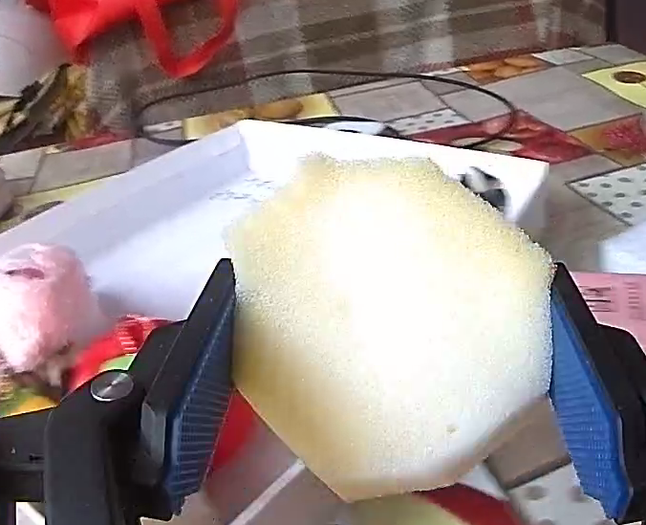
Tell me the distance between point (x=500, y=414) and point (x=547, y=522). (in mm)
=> 118 mm
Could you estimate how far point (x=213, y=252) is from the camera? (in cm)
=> 35.8 cm
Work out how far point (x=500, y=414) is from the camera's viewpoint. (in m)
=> 0.090 m
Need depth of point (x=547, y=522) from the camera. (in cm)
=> 17.7 cm
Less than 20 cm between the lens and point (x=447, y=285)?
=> yes
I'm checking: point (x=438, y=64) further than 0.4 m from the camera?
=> yes
